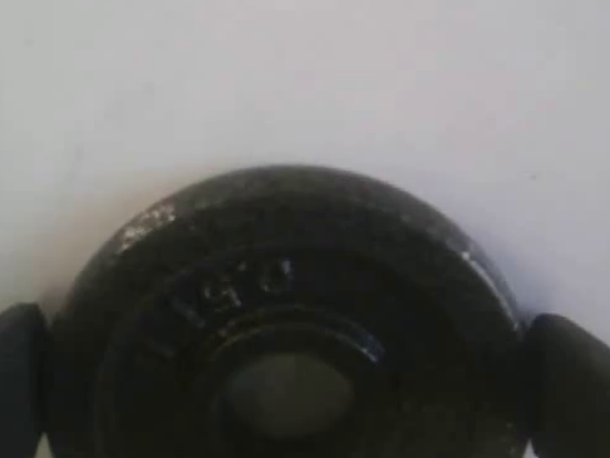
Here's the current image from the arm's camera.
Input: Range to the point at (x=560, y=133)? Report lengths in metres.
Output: Its depth is about 0.108 metres.
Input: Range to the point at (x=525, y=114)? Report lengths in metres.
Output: Its depth is about 0.107 metres.
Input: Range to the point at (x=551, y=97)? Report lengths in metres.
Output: Its depth is about 0.107 metres.
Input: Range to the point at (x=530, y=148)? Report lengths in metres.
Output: Its depth is about 0.109 metres.
